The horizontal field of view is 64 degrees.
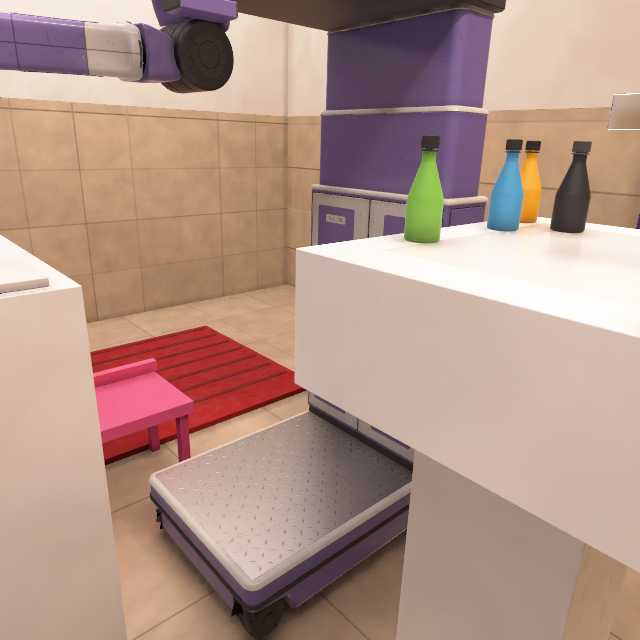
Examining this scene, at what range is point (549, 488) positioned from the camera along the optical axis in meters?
0.45

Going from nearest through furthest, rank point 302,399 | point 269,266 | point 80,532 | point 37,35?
point 37,35, point 80,532, point 302,399, point 269,266

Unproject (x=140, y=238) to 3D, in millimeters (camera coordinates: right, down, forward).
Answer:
(-1125, -511, 3225)

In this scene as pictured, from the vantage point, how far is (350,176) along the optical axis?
56.29 inches

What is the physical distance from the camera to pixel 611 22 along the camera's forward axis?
210.6 cm

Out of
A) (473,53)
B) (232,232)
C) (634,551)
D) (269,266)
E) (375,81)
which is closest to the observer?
(634,551)

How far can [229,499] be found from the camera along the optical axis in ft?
4.41

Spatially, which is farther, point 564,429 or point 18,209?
point 18,209

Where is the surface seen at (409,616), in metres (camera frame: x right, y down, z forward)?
(0.155, 0.513, 0.890)

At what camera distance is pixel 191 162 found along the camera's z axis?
3.32m

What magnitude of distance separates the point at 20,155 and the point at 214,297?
147.1 centimetres

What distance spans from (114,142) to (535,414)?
3.08 meters

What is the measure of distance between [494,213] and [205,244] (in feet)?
9.65

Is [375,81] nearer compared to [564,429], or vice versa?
[564,429]

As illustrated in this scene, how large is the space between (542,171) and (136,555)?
2.30 m

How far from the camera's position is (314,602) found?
4.182 feet

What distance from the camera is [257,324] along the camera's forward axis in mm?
3199

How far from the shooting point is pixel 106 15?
9.117 ft

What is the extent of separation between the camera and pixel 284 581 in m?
1.15

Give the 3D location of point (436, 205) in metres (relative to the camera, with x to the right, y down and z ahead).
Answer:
(0.156, -0.153, 0.687)

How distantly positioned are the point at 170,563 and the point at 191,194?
2.52 meters

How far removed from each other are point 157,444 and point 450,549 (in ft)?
4.42

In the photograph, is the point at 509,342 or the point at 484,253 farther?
the point at 484,253
